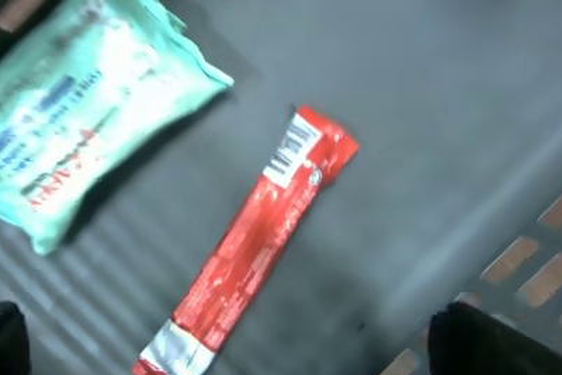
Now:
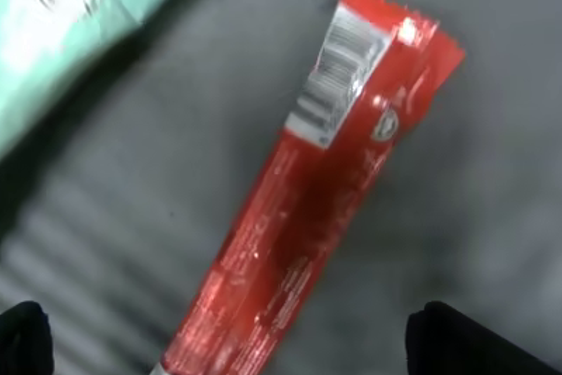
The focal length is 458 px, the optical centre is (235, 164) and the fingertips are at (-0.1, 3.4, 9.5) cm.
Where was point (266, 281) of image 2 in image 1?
[243, 263]
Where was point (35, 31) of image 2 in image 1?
[147, 107]
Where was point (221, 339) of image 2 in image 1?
[212, 301]
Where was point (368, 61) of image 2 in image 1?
[309, 143]
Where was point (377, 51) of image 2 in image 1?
[313, 139]
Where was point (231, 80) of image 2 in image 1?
[234, 147]
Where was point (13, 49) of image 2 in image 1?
[133, 115]
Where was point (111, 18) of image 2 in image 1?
[182, 106]
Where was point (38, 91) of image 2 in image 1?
[138, 138]
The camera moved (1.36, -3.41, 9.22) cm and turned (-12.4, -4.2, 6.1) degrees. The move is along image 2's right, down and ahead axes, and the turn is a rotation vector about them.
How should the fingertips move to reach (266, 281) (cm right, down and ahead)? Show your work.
In image 1: (243, 263)
Lens distortion: small
Corrected for the turn = (243, 263) rotated by (12.4, 4.2, -6.1) degrees = (281, 160)
Shift in y = 160 - 281 = -121 px
Pixels from centre = 160 - 164 = -4 px
Depth = (focal length * move down - pixels from centre * move ahead) / shift = (458 * (-3.41) - (-4) * 9.22) / (-121) = (-1561.78 - (-36.88)) / (-121) = -1524.9 / (-121) = 12.6 cm
Right of the camera = (x - centre x) * depth / focal length = (266 - 235) * 12.6 / 458 = 0.9 cm
Down from the camera = (y - centre y) * depth / focal length = (281 - 164) * 12.6 / 458 = 3.2 cm
From the fingertips = (right, down, depth) - fingertips = (0.9, 3.2, 12.6) - (-0.1, 3.4, 9.5) = (1.0, -0.2, 3.1) cm
Between the fingers? no
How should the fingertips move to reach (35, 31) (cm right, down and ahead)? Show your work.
In image 1: (147, 107)
Lens distortion: small
Corrected for the turn = (147, 107) rotated by (12.4, 4.2, -6.1) degrees = (167, 12)
Shift in x = 167 - 35 = 132 px
Pixels from centre = 167 - 235 = -68 px
Depth = (focal length * move right - pixels from centre * move ahead) / shift = (458 * 1.36 - (-68) * 9.22) / 132 = (622.88 - (-626.96)) / 132 = 1249.84 / 132 = 9.5 cm
Right of the camera = (x - centre x) * depth / focal length = (35 - 235) * 9.5 / 458 = -4.1 cm
Down from the camera = (y - centre y) * depth / focal length = (31 - 164) * 9.5 / 458 = -2.8 cm
From the fingertips = (right, down, depth) - fingertips = (-4.1, -2.8, 9.5) - (-0.1, 3.4, 9.5) = (-4.0, -6.2, 0.0) cm
Between the fingers? no
